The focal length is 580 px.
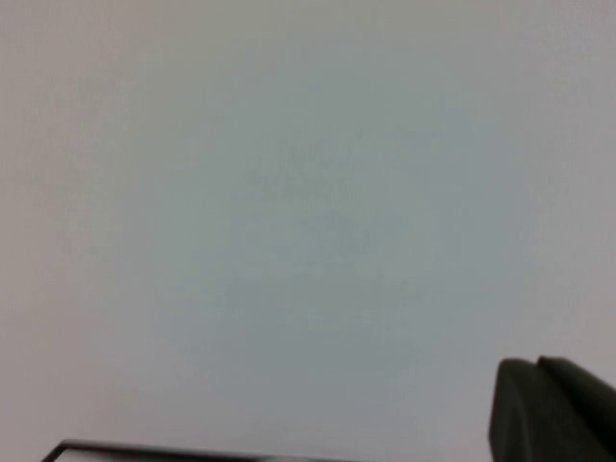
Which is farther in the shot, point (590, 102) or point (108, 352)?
point (108, 352)

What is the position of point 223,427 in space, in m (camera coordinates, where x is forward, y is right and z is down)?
(0.587, -0.083, 0.185)

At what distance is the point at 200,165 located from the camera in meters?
0.513

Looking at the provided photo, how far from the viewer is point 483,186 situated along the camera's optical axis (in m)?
0.458

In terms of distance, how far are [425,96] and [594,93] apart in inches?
4.68

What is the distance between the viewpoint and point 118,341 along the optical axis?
0.585m

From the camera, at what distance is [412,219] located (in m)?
0.478

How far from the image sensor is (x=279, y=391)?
0.563 metres

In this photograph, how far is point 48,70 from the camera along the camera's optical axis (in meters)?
0.516

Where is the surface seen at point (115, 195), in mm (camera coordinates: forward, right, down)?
(538, -175, -44)

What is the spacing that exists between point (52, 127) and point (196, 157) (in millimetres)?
138

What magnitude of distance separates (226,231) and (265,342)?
0.112 m

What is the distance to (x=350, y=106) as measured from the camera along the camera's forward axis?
0.468 meters

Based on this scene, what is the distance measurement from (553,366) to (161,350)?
0.511 m

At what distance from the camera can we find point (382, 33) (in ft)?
1.482

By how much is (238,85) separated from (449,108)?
0.172 m

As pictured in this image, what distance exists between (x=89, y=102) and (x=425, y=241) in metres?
0.315

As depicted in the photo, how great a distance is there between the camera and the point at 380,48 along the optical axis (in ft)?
1.489

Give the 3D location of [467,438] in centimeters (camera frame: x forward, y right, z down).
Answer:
(52.1, 14.2, 17.3)
